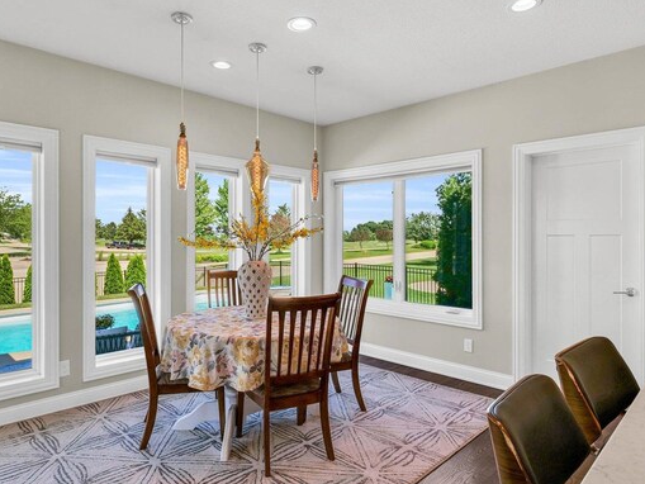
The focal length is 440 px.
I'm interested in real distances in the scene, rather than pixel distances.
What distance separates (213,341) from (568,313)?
2.90 meters

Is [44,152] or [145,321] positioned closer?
[145,321]

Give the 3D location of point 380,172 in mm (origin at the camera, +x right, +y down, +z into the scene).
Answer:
(625, -751, 4803)

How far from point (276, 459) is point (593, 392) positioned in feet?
5.80

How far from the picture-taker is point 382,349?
480cm

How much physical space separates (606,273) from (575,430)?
273cm

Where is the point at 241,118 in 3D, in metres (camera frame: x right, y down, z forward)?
(-0.84, -1.28, 4.48)

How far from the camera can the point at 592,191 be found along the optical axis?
141 inches

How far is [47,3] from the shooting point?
2.49m

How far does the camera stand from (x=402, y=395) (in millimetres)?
3693

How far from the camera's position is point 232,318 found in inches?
119

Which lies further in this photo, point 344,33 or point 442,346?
point 442,346

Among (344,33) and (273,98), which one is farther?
(273,98)

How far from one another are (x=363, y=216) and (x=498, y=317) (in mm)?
1894

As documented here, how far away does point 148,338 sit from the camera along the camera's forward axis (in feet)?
8.56

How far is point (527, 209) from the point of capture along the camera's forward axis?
3840 mm

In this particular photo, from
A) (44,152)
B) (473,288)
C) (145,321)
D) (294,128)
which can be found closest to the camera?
(145,321)

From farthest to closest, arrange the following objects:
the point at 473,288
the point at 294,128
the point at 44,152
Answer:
the point at 294,128, the point at 473,288, the point at 44,152

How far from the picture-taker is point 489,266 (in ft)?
13.3

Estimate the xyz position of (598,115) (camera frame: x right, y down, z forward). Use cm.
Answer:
(209, -96, 344)

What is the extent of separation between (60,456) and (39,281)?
128cm

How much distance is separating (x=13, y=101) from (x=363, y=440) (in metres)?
3.35

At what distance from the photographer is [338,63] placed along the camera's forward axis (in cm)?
350
